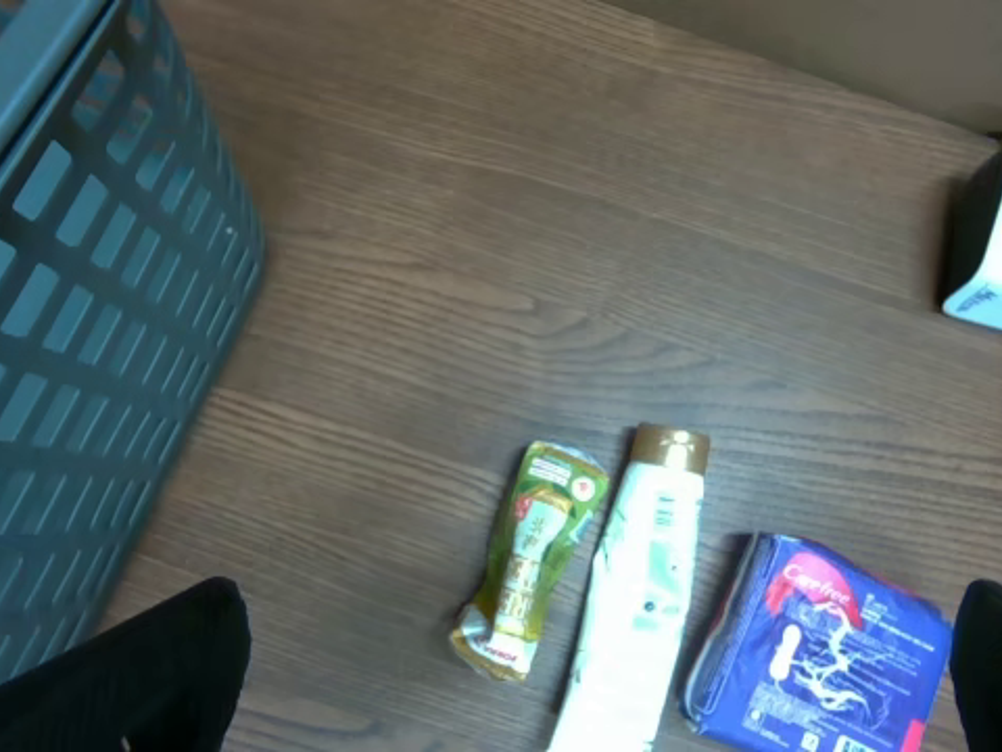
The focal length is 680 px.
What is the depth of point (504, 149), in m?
0.495
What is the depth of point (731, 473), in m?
0.463
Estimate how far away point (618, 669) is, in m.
0.394
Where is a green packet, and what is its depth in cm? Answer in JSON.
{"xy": [560, 483], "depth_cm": 40.1}
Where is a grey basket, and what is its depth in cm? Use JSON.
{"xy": [92, 243], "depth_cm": 25.3}
